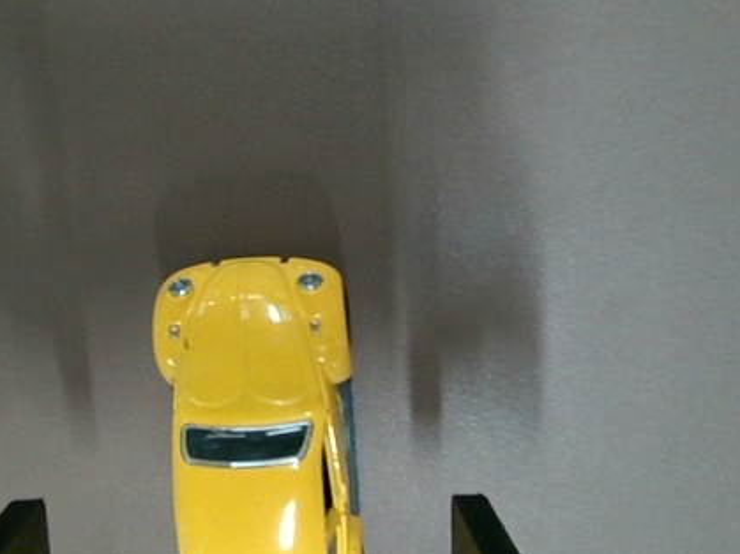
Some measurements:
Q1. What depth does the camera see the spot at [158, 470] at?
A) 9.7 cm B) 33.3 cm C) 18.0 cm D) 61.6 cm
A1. C

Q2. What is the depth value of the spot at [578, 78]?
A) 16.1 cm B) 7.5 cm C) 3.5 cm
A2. A

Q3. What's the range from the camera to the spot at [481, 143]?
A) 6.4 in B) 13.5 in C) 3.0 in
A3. A

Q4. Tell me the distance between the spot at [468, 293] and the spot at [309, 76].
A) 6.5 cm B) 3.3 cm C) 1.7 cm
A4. A

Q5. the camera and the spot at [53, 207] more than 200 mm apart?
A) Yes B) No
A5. B

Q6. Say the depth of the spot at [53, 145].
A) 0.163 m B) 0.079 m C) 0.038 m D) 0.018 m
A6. A

